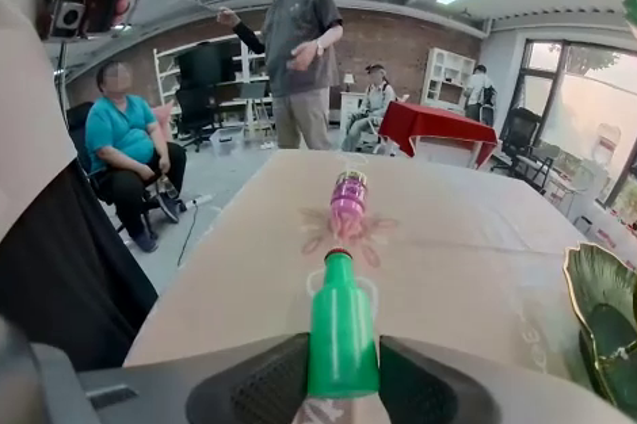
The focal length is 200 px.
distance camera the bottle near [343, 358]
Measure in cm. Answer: Around 9 cm.
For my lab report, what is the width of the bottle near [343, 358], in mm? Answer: About 31 mm, judging by the image.
